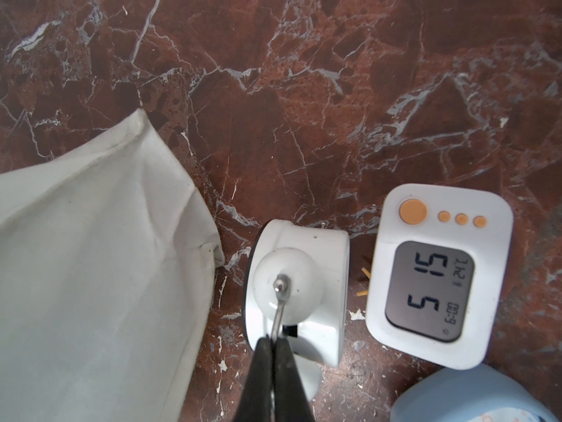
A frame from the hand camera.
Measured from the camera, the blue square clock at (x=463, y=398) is 14.3 cm away.
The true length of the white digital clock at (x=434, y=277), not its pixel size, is 10.0 cm.
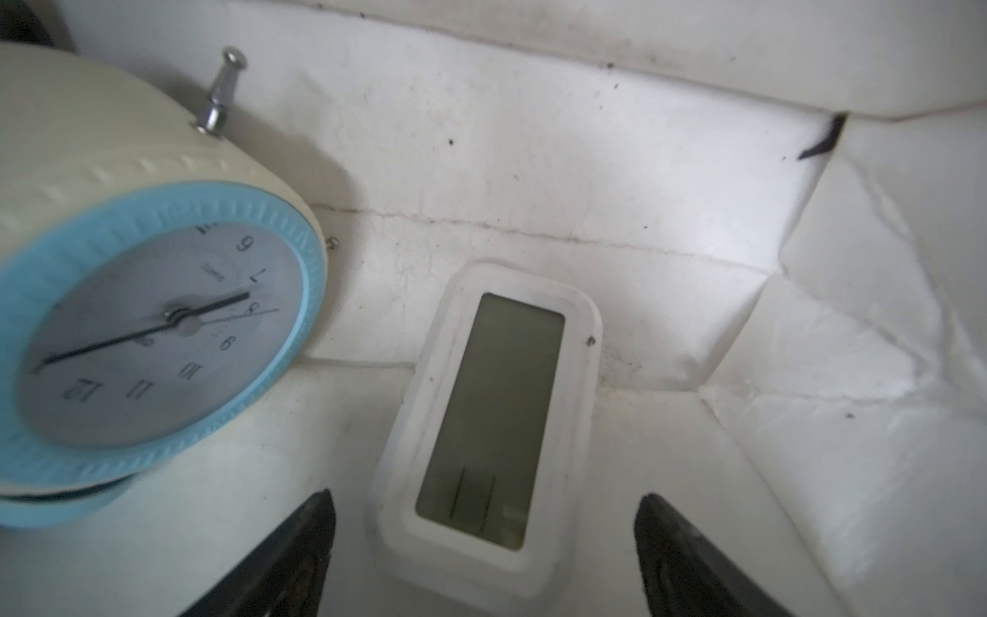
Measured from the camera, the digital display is 9.8 cm away.
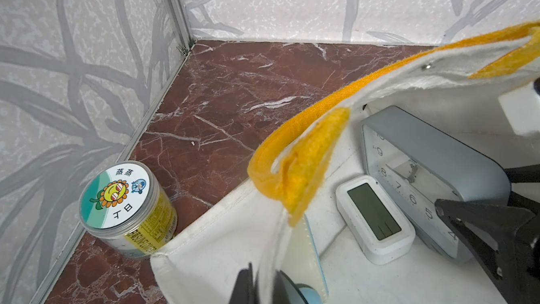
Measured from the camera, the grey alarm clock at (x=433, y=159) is 23.8 cm away.
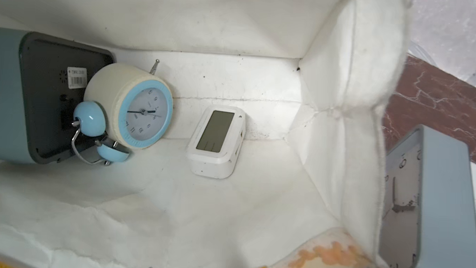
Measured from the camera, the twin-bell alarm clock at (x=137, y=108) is 25.3 cm away.
